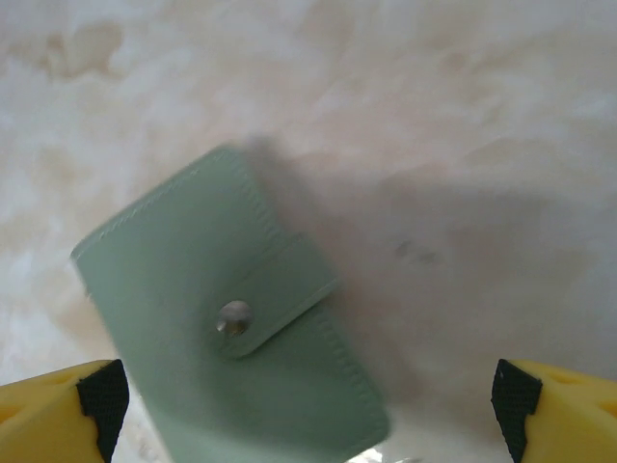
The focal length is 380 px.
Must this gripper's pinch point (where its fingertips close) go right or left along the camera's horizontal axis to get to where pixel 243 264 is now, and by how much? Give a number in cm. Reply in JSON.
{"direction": "left", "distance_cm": 2.2}

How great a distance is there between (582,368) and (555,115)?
0.266ft

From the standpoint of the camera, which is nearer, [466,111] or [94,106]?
[466,111]

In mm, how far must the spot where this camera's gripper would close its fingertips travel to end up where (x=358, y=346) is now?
40

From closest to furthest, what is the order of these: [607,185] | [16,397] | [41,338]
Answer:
[16,397] < [607,185] < [41,338]

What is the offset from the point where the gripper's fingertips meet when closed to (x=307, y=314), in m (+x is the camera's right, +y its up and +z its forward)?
(-0.001, 0.011, 0.026)

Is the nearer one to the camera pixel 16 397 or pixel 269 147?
pixel 16 397

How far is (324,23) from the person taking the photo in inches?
5.58

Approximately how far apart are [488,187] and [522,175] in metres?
0.01

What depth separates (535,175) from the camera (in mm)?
123

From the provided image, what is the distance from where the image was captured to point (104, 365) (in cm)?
8.5

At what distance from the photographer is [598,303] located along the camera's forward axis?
0.382 ft

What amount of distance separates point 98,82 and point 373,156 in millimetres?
121

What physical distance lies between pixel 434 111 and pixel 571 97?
0.04 meters

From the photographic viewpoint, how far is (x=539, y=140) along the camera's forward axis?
0.405 ft

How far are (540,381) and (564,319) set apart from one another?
0.05m

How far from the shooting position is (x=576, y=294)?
0.12 m

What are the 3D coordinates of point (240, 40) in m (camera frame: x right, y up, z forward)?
(-0.027, 0.077, 0.148)

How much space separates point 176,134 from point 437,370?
130 mm

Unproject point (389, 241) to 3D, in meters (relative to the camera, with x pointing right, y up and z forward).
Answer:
(0.028, -0.002, 0.131)

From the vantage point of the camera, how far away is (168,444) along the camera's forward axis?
0.13 metres

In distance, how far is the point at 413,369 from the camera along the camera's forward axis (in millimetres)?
126

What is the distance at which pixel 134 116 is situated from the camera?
155 millimetres

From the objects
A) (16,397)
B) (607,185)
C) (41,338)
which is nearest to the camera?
(16,397)

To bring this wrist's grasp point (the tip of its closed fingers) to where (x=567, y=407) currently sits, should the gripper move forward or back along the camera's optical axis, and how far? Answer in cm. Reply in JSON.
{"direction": "back", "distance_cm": 2.5}

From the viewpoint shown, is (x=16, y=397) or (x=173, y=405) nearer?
(x=16, y=397)

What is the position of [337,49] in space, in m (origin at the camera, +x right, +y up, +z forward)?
(0.011, 0.069, 0.140)
